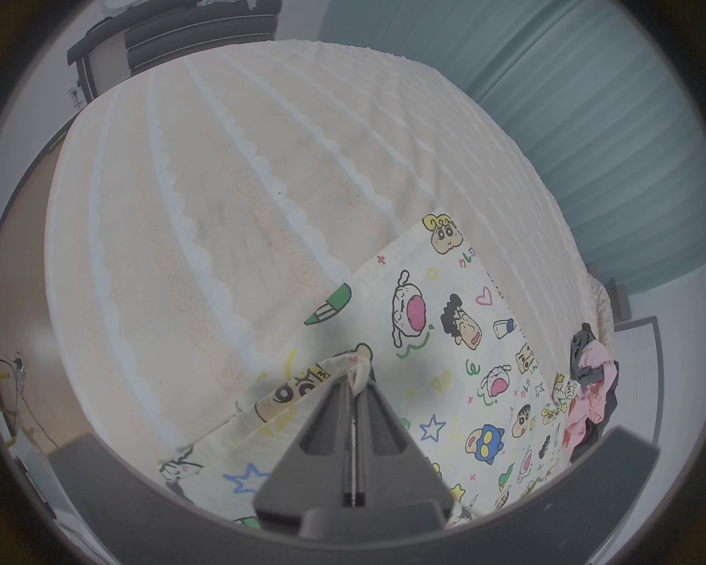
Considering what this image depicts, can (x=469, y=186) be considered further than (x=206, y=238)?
Yes

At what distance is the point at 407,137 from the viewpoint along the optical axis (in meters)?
0.230

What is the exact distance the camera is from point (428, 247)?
0.171 meters

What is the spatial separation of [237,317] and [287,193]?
0.103m

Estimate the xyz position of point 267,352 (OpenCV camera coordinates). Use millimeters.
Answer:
(-52, 43, 108)

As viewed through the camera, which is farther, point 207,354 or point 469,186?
point 469,186

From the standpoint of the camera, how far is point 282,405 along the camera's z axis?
95 mm

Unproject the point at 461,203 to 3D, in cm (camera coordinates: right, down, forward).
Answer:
(14.4, -10.4, 22.1)

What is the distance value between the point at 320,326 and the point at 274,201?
10.2cm

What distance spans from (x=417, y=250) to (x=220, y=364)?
17.4 cm

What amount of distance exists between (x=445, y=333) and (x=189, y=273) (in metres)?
0.201

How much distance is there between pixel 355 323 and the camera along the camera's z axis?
0.132 metres

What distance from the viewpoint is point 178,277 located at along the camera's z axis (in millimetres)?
99

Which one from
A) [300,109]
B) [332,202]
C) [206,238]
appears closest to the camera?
[206,238]

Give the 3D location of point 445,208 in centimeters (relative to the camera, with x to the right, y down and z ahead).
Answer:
(11.1, -8.8, 20.4)

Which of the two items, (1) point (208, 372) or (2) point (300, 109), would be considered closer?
(1) point (208, 372)

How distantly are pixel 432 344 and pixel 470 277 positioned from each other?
0.087m

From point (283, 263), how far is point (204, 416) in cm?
11.2

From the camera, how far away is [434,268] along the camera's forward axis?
6.55 inches

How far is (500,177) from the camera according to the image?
1.071 feet

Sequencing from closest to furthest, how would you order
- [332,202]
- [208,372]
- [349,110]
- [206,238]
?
[208,372] < [206,238] < [332,202] < [349,110]

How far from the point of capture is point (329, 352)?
0.398 feet

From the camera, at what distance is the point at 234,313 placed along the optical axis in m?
0.107
